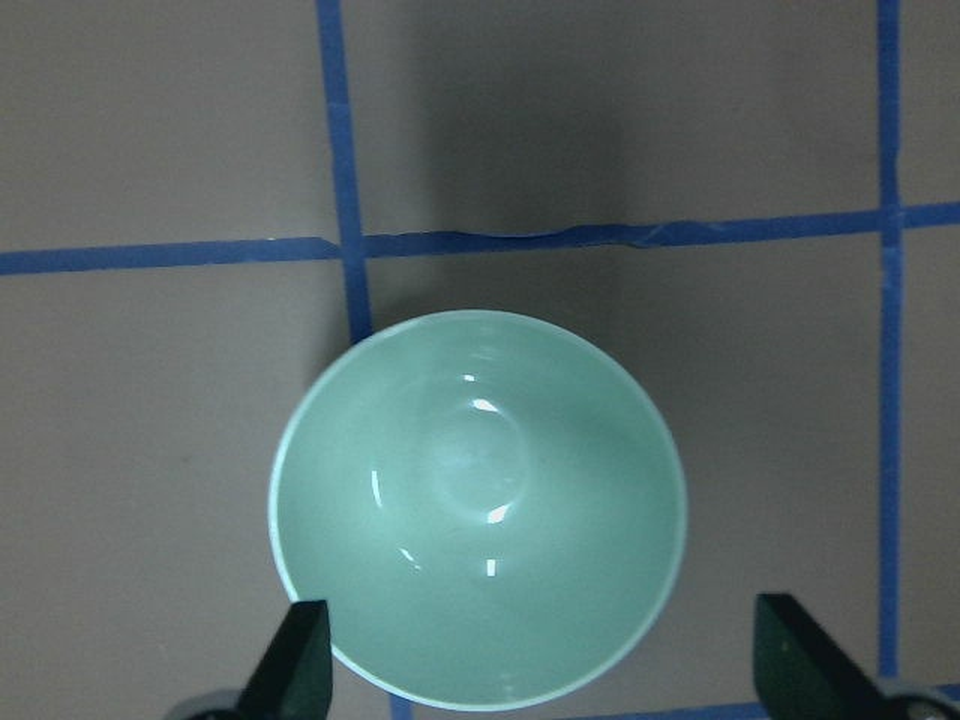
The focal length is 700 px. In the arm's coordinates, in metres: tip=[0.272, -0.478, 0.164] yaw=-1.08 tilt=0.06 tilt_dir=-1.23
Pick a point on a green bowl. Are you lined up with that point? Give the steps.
Green bowl: pixel (477, 491)
Where the gripper would land: (496, 454)
Error right in the picture: about -0.008 m
Error up in the picture: about -0.016 m
Picture right, in the arm's axes = (cos(yaw), sin(yaw)) = (cos(-1.08), sin(-1.08)) = (0.471, -0.882)
Picture up, in the arm's axes = (-sin(yaw), cos(yaw)) = (0.882, 0.471)
Move = error right * picture right + error up * picture up = -0.008 * (0.471, -0.882) + (-0.016) * (0.882, 0.471) = (-0.018, 0.000) m
Goal = tip + move = (0.272, -0.478) + (-0.018, 0.000) = (0.254, -0.478) m
Length of the move = sqrt((-0.018)^2 + 0.000^2) = 0.018 m
Lined up (within 0.02 m)? 0.018 < 0.02, so yes
